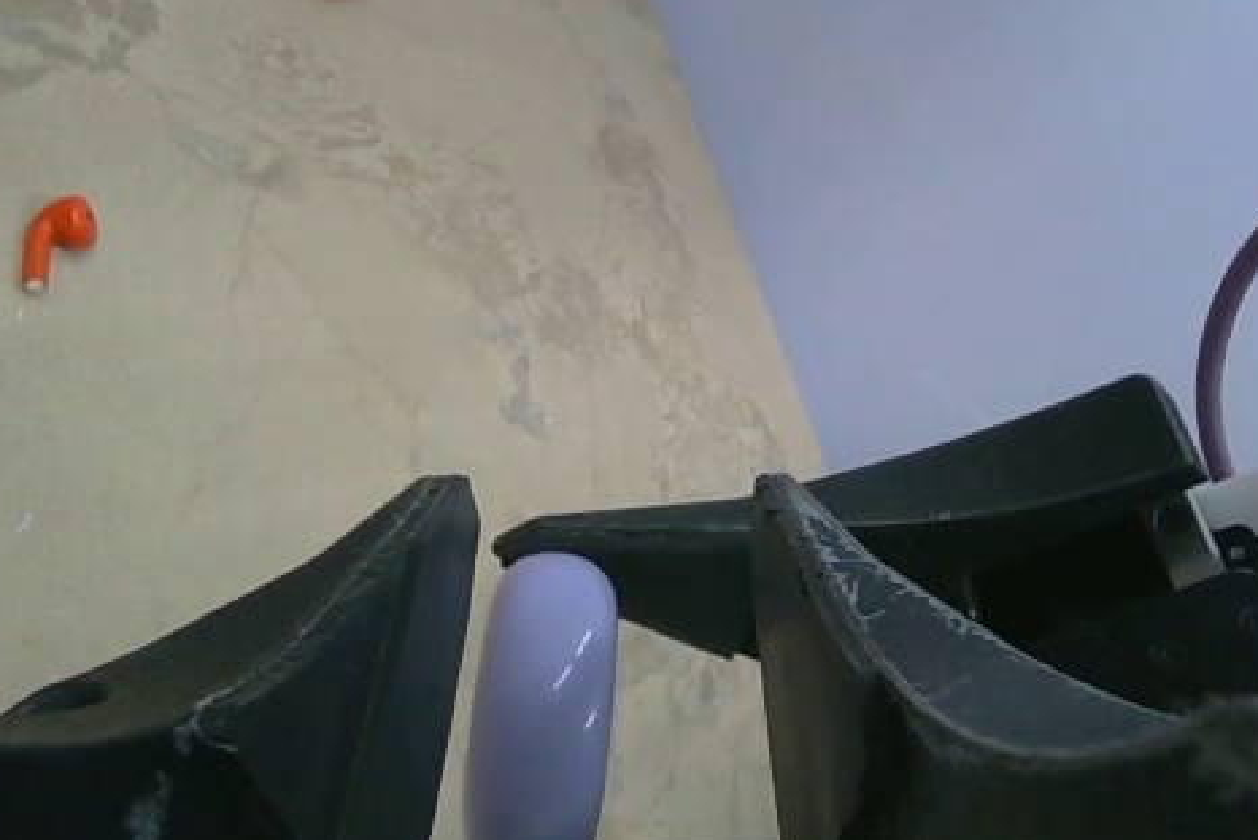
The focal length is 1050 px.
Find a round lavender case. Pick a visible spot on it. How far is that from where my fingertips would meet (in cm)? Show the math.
Where the fingertips would meet: pixel (603, 502), depth ≈ 14.8 cm
Round lavender case: pixel (549, 654), depth ≈ 14.7 cm
Ahead = object depth − fingertip depth = 14.7 − 14.8 = -0.1 cm
Right of the fingertips ≈ -0.8 cm
Down from the fingertips ≈ 2.1 cm
Straight-line distance = √(ahead² + right² + down²) = √((-0.1)² + (-0.8)² + 2.1²) = 2.2 cm
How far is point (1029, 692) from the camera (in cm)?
7.6
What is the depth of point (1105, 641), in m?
0.18
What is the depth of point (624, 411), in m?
0.56
